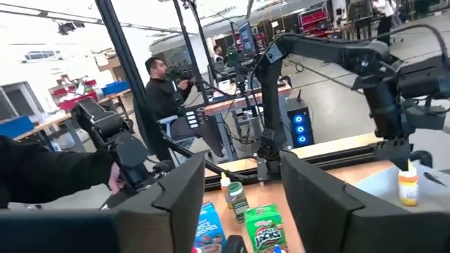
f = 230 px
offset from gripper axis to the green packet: right 2.7 inches and down 11.2 inches
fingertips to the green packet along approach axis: 10.8 inches
